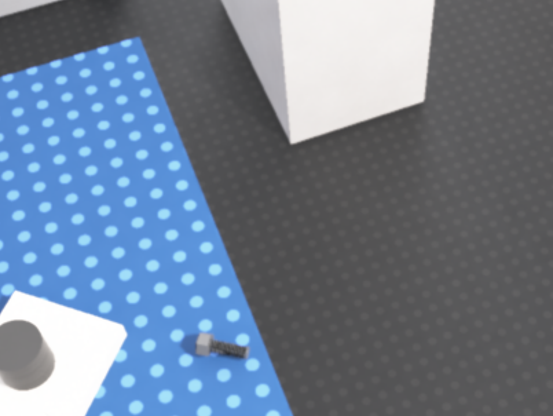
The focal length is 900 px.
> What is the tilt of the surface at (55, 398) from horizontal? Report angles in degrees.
0°
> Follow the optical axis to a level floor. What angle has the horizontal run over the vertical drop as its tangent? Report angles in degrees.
36°
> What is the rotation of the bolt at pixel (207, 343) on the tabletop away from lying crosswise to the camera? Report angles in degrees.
15°
